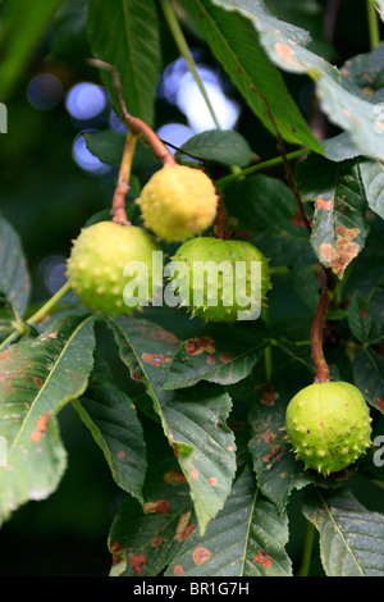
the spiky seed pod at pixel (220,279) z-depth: 43.7 centimeters
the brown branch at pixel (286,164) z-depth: 46.2 centimeters
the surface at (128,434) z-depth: 45.8 centimeters
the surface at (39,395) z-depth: 43.0 centimeters
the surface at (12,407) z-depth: 42.0 centimeters
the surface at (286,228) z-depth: 55.1 centimeters
